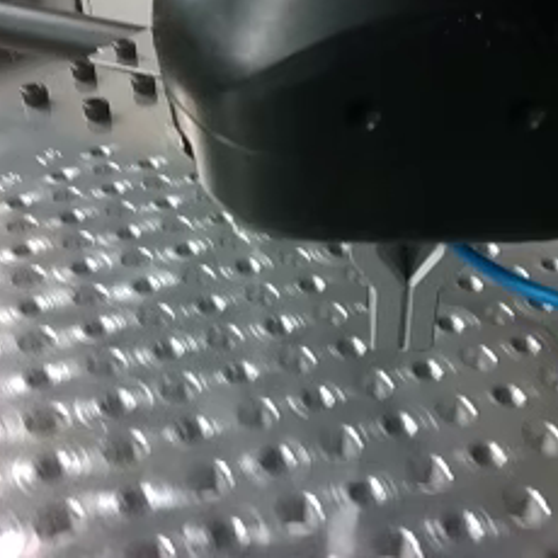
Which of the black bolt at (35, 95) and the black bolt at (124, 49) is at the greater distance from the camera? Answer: the black bolt at (124, 49)
